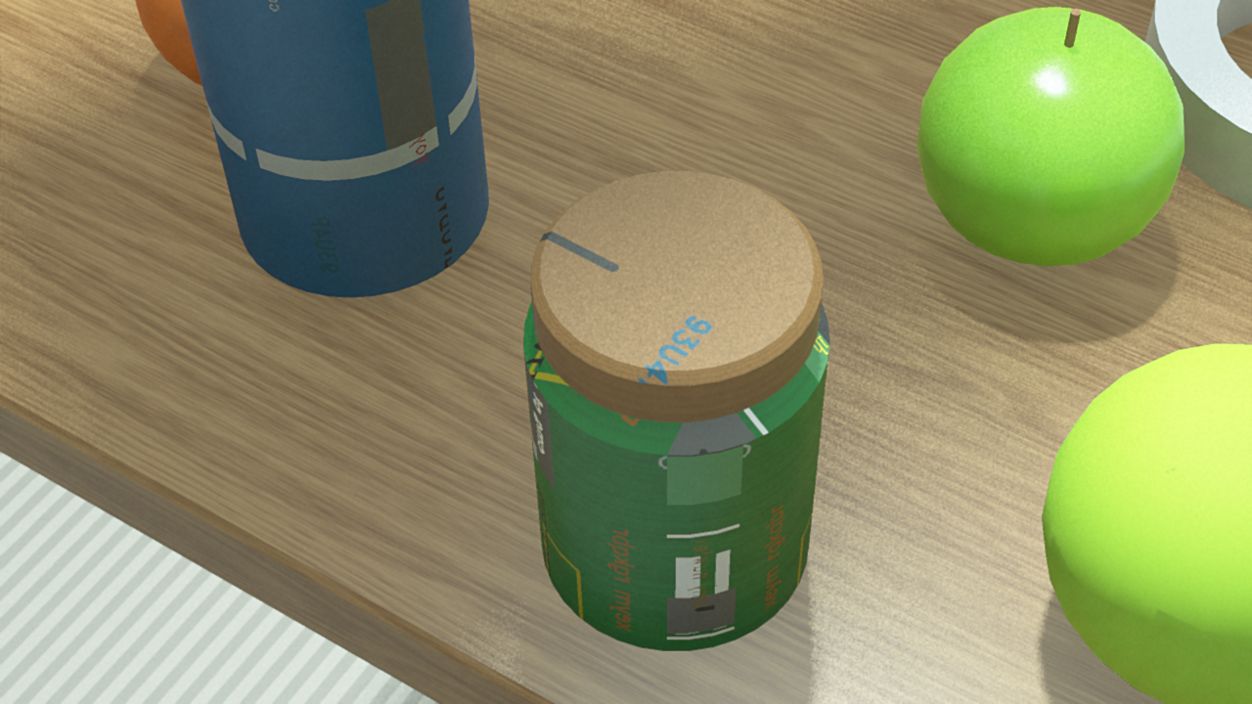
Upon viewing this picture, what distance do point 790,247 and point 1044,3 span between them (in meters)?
0.237

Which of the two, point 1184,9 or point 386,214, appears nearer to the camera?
point 386,214

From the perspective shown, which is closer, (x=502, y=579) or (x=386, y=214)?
(x=502, y=579)

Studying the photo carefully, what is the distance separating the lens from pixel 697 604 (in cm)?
39.4

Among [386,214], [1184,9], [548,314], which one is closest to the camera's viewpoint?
[548,314]

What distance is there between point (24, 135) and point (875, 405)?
257mm

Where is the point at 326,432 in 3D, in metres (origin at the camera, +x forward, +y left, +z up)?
(0.458, 0.075, -0.020)

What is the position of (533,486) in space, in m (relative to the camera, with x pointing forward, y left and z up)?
(0.446, 0.022, -0.033)

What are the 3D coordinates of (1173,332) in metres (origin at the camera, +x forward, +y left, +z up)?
(0.474, -0.141, 0.005)

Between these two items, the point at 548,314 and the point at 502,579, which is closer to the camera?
the point at 548,314

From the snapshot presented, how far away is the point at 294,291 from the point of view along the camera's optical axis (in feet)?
1.604

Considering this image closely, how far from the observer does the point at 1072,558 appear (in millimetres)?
377

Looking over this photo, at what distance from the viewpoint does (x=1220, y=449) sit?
360 mm

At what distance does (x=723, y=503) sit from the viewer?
1.207 ft

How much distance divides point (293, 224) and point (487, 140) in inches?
3.27

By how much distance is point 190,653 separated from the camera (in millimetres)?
1410

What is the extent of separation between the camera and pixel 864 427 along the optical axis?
456 millimetres

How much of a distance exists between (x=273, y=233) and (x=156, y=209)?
0.059 meters

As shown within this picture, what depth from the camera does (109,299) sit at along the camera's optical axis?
48.8 centimetres

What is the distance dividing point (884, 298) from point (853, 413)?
40mm

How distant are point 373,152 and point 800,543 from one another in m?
0.139

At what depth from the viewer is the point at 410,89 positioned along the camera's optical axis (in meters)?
0.434

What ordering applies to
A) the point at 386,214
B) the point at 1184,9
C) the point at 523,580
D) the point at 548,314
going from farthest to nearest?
the point at 1184,9
the point at 386,214
the point at 523,580
the point at 548,314
